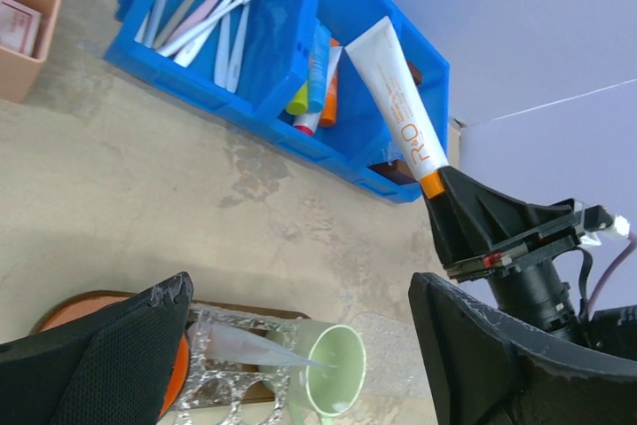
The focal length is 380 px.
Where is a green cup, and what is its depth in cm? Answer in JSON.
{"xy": [324, 388], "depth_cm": 41.0}
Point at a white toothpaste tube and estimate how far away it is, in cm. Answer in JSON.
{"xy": [373, 51], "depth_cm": 35.5}
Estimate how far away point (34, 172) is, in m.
0.31
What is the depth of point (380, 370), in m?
0.61
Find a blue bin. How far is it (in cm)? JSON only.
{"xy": [347, 146], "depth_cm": 52.1}
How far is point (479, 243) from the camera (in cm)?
30.7
